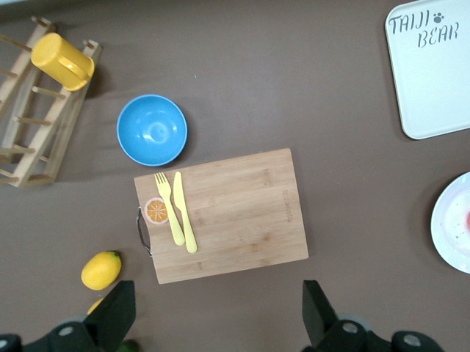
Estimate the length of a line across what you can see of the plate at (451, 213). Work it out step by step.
Physical span ≈ 17.2 cm
Edges: (450, 183), (450, 264)
Apparent span = 264 - 183 = 81 px
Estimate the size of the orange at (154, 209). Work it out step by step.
Physical span ≈ 5.5 cm
Edges: (151, 198), (159, 224)
Apparent span = √((159 - 151)² + (224 - 198)²) = 27 px
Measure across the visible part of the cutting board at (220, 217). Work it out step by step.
Physical span ≈ 32.0 cm
Edges: (148, 230), (299, 203)
Apparent span = √((299 - 148)² + (230 - 203)²) = 153 px
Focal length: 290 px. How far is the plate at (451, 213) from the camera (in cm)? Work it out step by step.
Distance from the camera = focal length · physical span / apparent span = 290 · 17.2 / 81 = 61.6 cm
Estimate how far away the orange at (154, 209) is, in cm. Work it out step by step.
Distance from the camera = focal length · physical span / apparent span = 290 · 5.5 / 27 = 59.1 cm
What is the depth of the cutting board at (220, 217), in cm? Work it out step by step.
Distance from the camera = focal length · physical span / apparent span = 290 · 32.0 / 153 = 60.7 cm
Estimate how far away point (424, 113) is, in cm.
57.6
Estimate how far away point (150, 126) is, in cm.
57.5
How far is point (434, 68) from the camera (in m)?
0.568
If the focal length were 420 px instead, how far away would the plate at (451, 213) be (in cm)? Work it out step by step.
Distance from the camera = focal length · physical span / apparent span = 420 · 17.2 / 81 = 89.2 cm
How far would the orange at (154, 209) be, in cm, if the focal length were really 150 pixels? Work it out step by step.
Distance from the camera = focal length · physical span / apparent span = 150 · 5.5 / 27 = 30.6 cm
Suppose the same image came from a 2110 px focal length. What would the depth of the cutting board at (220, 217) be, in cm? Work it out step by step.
Distance from the camera = focal length · physical span / apparent span = 2110 · 32.0 / 153 = 441.3 cm
